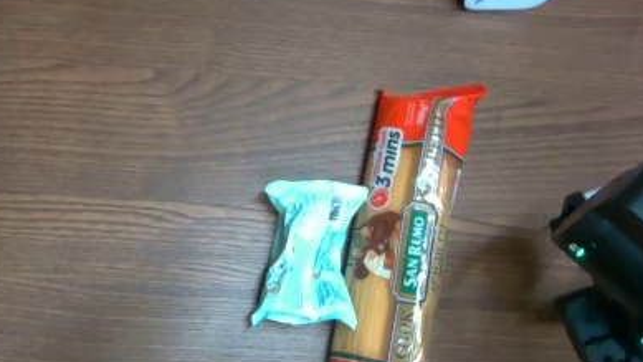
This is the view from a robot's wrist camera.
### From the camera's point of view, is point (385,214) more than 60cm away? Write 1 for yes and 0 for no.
0

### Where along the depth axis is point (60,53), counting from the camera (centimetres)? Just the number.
46.3

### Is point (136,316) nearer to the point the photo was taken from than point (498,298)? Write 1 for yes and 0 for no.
1

